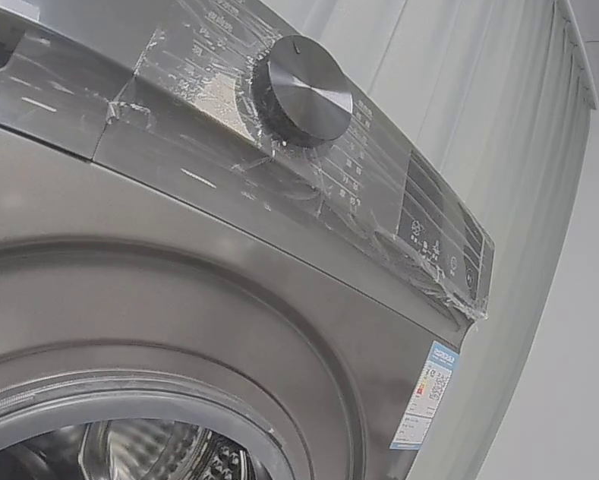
(1) what depth is the surface at [589, 309] at
Solution: ~2.10 m
(2) what depth is the surface at [15, 283] at
Solution: ~0.15 m
(3) what depth is the surface at [124, 222] at
Solution: ~0.17 m
